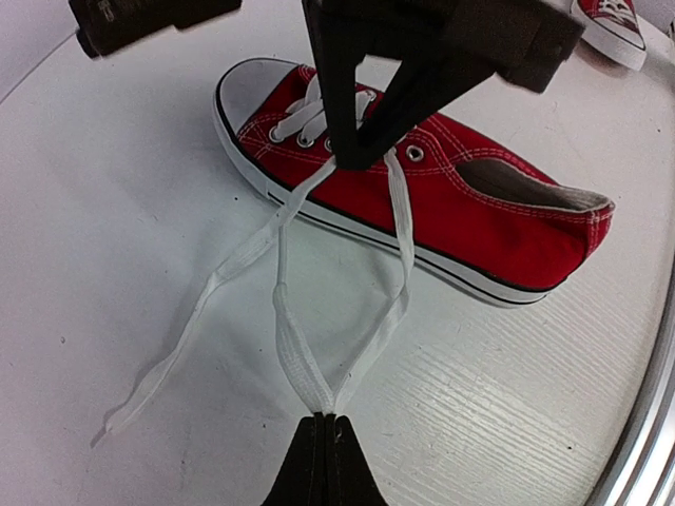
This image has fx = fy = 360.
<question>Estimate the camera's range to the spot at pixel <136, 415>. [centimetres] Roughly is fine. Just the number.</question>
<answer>18</answer>
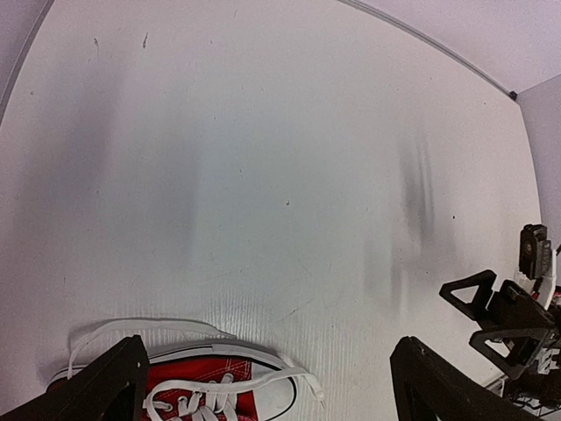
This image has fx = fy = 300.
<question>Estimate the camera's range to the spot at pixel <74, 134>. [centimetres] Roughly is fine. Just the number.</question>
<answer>26</answer>
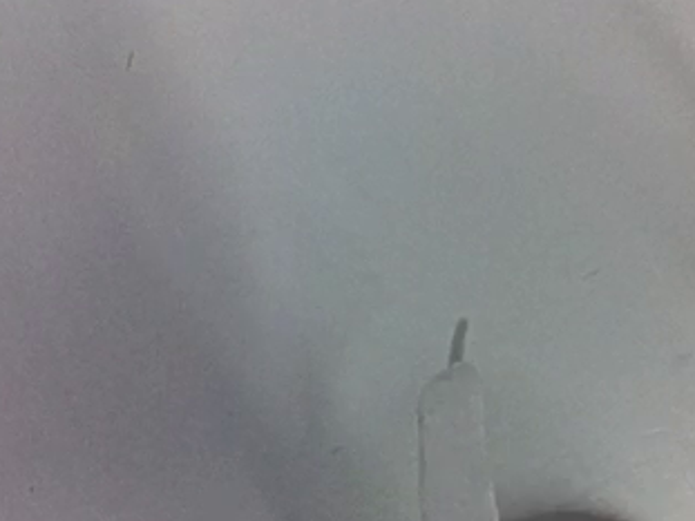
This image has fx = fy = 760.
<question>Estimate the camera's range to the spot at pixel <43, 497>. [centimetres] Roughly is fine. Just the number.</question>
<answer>20</answer>
